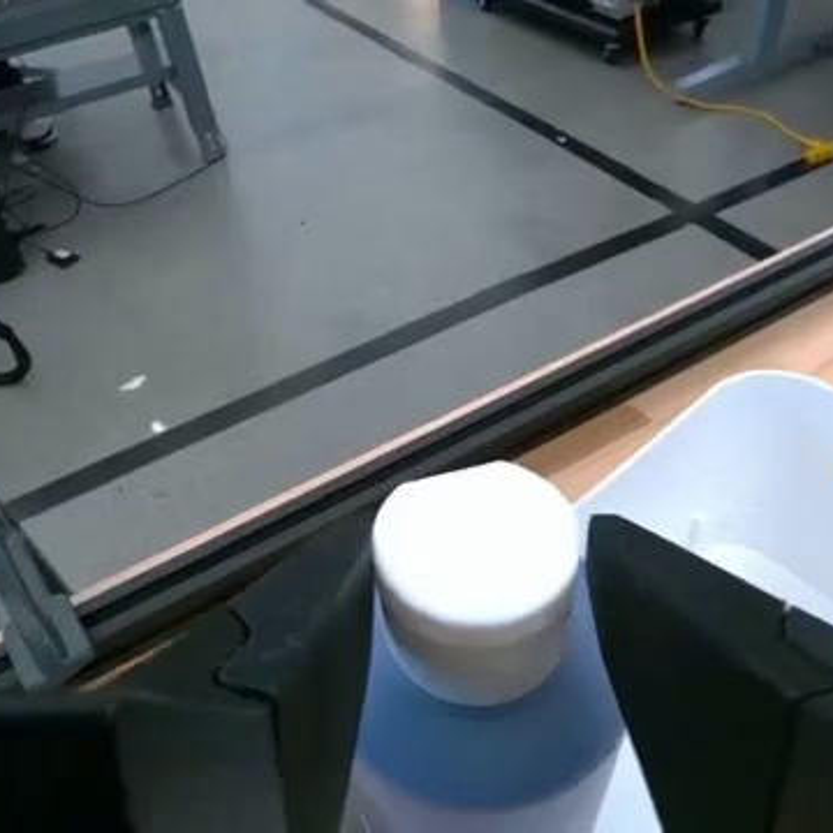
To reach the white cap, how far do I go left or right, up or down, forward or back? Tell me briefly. Approximately 0.1 inches to the left, 0.4 inches up and 0.7 inches back.
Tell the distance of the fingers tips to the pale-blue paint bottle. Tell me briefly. About 1.0 inches from the pale-blue paint bottle.
